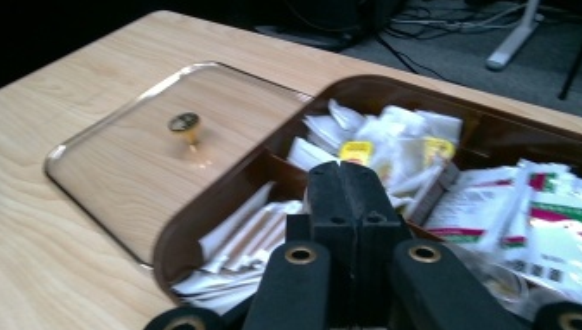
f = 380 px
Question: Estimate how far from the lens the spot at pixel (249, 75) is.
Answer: 49.6 centimetres

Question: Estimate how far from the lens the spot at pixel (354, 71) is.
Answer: 47.0 centimetres

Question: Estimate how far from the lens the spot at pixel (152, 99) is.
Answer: 48.7 centimetres

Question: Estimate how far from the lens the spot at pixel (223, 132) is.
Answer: 41.9 centimetres

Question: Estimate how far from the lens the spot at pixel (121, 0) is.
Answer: 128.1 centimetres

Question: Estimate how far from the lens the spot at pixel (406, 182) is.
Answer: 27.1 centimetres

